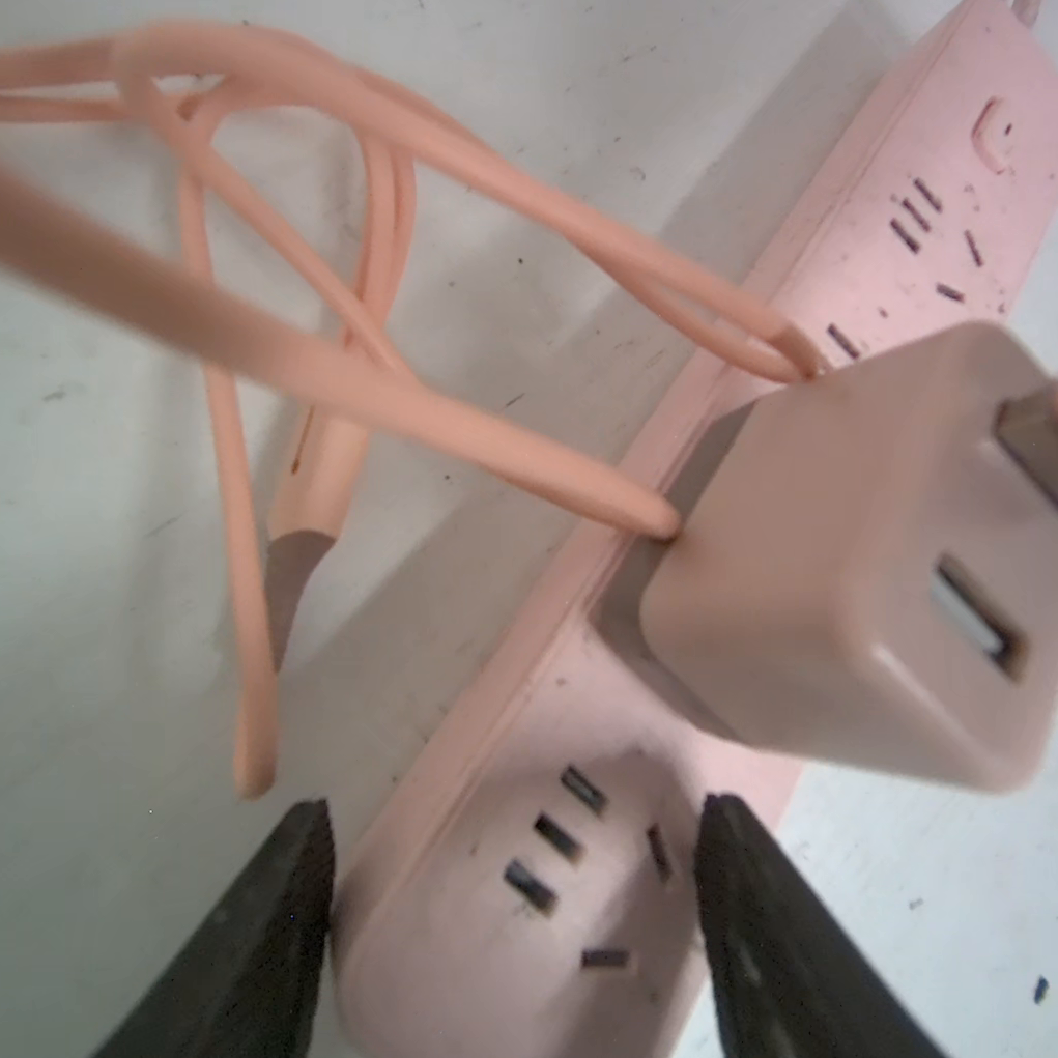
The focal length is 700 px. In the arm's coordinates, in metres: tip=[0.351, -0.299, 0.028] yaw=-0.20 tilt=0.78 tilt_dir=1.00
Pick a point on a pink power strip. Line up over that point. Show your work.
Pink power strip: at (519, 952)
Going straight down, the gripper lands at: (518, 835)
Gap right in the picture ≈ -0.002 m
Gap up in the picture ≈ -0.011 m
Picture right, in the arm's axes = (cos(yaw), sin(yaw)) = (cos(-0.20), sin(-0.20)) = (0.980, -0.199)
Picture up, in the arm's axes = (-sin(yaw), cos(yaw)) = (0.199, 0.980)
Move = gap right * picture right + gap up * picture up = -0.002 * (0.980, -0.199) + (-0.011) * (0.199, 0.980) = (-0.004, -0.010) m
New position = tip + move = (0.351, -0.299) + (-0.004, -0.010) = (0.347, -0.309) m
Length of the move = sqrt((-0.004)^2 + (-0.010)^2) = 0.011 m
Lined up before moving (within 0.02 m)? 0.011 < 0.02, so yes
